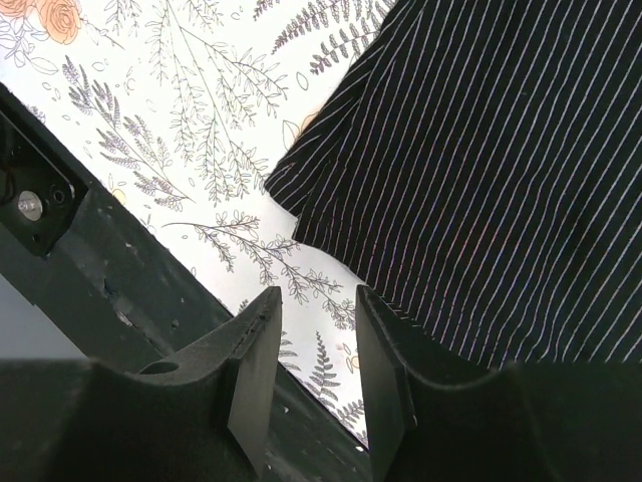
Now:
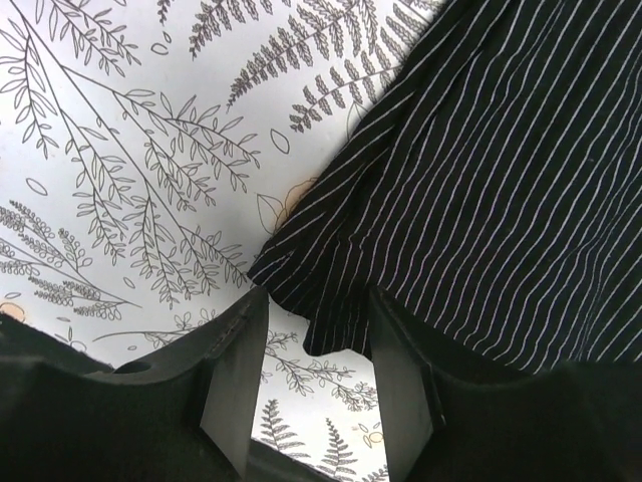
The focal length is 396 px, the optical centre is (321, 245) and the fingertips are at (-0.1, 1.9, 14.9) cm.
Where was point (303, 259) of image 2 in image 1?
[300, 170]
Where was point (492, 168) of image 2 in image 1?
[448, 104]
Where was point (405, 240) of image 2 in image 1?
[381, 162]
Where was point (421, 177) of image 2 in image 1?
[389, 108]
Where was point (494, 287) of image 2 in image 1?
[457, 213]
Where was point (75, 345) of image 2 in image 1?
[150, 229]
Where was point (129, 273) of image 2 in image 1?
[193, 174]
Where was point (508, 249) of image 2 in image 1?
[465, 176]
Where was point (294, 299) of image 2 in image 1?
[291, 201]
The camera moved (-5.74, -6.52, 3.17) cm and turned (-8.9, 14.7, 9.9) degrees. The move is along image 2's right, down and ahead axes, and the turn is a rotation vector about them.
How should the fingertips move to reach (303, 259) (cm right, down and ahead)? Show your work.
Same point in image 1: (300, 170)
Lens distortion: small
With the camera's turn undone = (300, 170) rotated by (8.9, -14.7, -9.9) degrees = (171, 112)
Parallax in y = 112 - 259 = -147 px
Pixels from centre = 112 - 245 = -133 px
Depth = (focal length * move down - pixels from centre * move ahead) / parallax = (396 * (-6.52) - (-133) * 3.17) / (-147) = (-2581.92 - (-421.61)) / (-147) = -2160.31 / (-147) = 14.7 cm
Right of the camera = (x - centre x) * depth / focal length = (303 - 321) * 14.7 / 396 = -0.7 cm
Down from the camera = (y - centre y) * depth / focal length = (259 - 245) * 14.7 / 396 = 0.5 cm
From the fingertips = (right, down, depth) - fingertips = (-0.7, 0.5, 14.7) - (-0.1, 1.9, 14.9) = (-0.6, -1.4, -0.2) cm
Between the fingers? maybe
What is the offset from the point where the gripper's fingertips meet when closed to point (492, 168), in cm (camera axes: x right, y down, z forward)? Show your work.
Same point in image 1: (448, 104)
Lens distortion: small
With the camera's turn undone = (448, 104) rotated by (8.9, -14.7, -9.9) degrees = (316, 26)
Parallax in x = 316 - 492 = -176 px
Pixels from centre = 316 - 321 = -5 px
Depth = (focal length * move right - pixels from centre * move ahead) / parallax = (396 * (-5.74) - (-5) * 3.17) / (-176) = (-2273.04 - (-15.85)) / (-176) = -2257.19 / (-176) = 12.8 cm
Right of the camera = (x - centre x) * depth / focal length = (492 - 321) * 12.8 / 396 = 5.5 cm
Down from the camera = (y - centre y) * depth / focal length = (168 - 245) * 12.8 / 396 = -2.5 cm
From the fingertips = (right, down, depth) - fingertips = (5.5, -2.5, 12.8) - (-0.1, 1.9, 14.9) = (5.6, -4.4, -2.1) cm
Between the fingers? no
